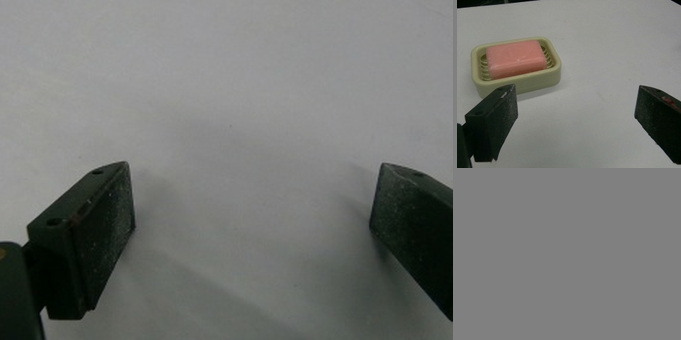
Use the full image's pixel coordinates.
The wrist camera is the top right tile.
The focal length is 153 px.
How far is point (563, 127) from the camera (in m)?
0.198
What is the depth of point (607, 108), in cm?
22.2
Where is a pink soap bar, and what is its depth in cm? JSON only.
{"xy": [516, 58], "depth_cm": 20.4}
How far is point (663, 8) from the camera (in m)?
0.473
